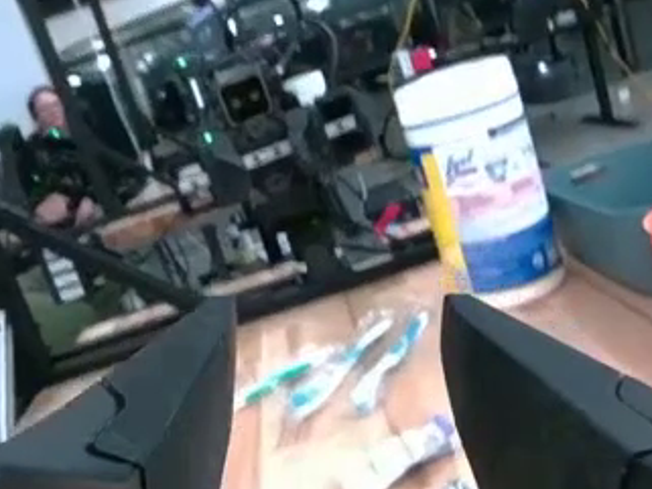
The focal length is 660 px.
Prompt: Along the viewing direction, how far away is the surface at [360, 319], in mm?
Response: Its depth is about 677 millimeters.

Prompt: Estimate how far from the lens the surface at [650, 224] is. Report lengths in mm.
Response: Roughly 476 millimeters from the viewpoint.

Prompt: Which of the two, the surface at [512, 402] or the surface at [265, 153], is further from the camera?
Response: That would be the surface at [265, 153].

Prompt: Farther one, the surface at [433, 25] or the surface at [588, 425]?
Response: The surface at [433, 25] lies farther out.

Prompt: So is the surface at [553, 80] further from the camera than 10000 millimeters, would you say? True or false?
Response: False.

